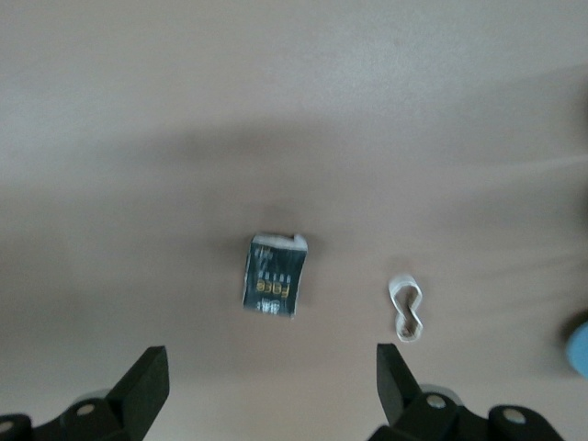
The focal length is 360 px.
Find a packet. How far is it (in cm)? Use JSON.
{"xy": [274, 276], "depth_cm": 35.5}
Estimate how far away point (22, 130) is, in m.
0.341
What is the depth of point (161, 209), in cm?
35.8
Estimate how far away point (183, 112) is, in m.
0.328
